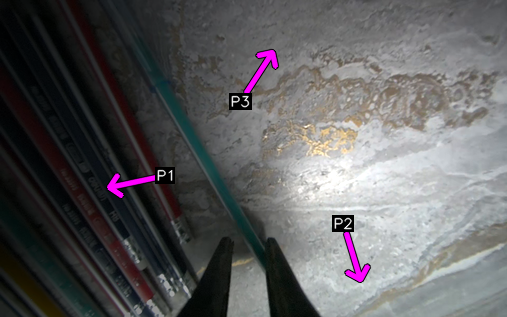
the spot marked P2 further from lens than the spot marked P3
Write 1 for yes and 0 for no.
1
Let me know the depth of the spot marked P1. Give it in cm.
9.1 centimetres
